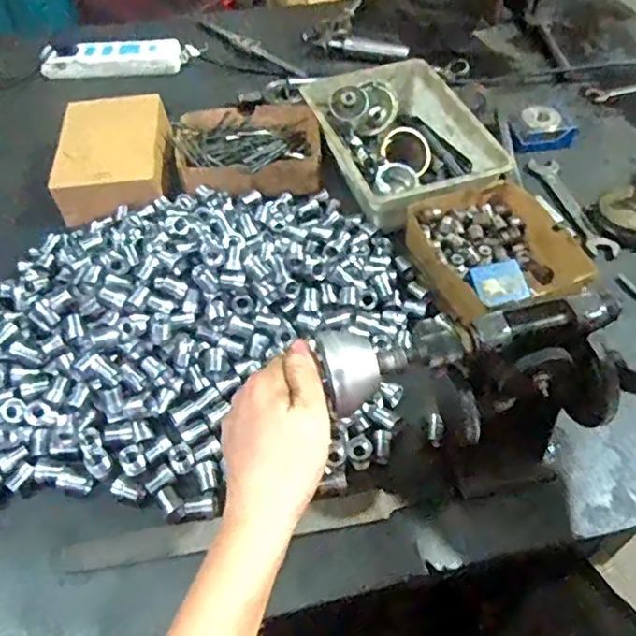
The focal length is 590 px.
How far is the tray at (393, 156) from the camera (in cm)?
72.3
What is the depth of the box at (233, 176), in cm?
72.9
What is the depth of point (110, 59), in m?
0.88
